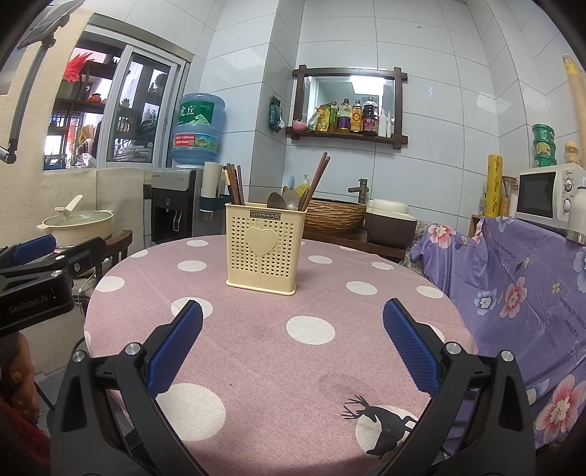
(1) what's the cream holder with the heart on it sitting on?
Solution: it's sitting on the table with the pink polka dot cover.
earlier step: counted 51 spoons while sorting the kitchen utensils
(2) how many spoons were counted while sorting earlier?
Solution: 51 spoons
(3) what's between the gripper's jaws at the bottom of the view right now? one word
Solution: nothing
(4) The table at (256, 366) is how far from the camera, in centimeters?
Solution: ~22.0 centimetres
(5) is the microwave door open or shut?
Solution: the microwave door is shut.
